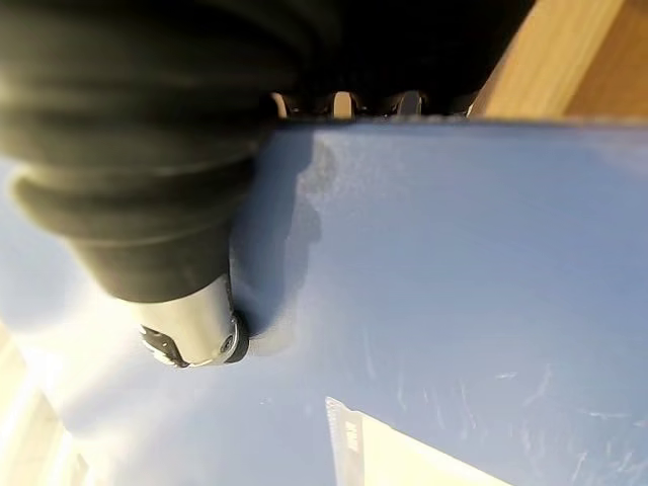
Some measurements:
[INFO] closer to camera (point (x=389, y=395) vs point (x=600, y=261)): point (x=600, y=261)
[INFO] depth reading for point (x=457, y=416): 10.8 centimetres
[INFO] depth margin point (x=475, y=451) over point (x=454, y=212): 3.7 centimetres
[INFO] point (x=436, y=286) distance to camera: 9.1 centimetres
